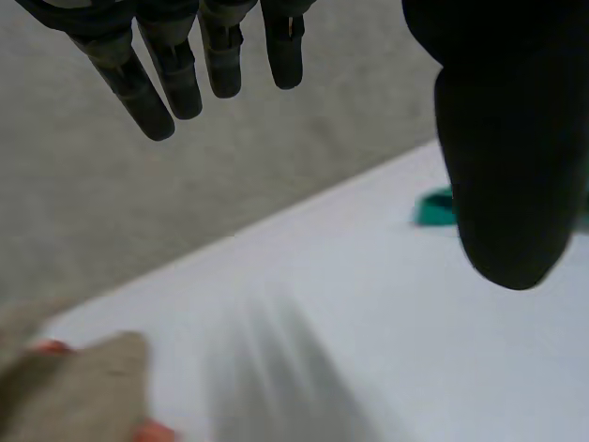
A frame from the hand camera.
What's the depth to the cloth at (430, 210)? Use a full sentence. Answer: The picture puts the cloth at (430, 210) at a depth of 0.426 metres.
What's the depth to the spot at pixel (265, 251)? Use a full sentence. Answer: The picture puts the spot at pixel (265, 251) at a depth of 0.517 metres.
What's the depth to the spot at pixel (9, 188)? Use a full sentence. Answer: The picture puts the spot at pixel (9, 188) at a depth of 0.515 metres.
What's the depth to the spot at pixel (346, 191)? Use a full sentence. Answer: The picture puts the spot at pixel (346, 191) at a depth of 0.627 metres.
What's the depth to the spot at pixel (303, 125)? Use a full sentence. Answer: The picture puts the spot at pixel (303, 125) at a depth of 0.621 metres.
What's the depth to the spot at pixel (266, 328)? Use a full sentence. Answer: The picture puts the spot at pixel (266, 328) at a depth of 0.348 metres.
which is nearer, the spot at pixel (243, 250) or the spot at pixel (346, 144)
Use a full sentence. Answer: Of the spot at pixel (243, 250) and the spot at pixel (346, 144), the one in front from the camera's view is the spot at pixel (243, 250).
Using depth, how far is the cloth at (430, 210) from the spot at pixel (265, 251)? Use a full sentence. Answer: The 3D distance between the cloth at (430, 210) and the spot at pixel (265, 251) comes to 0.225 metres.
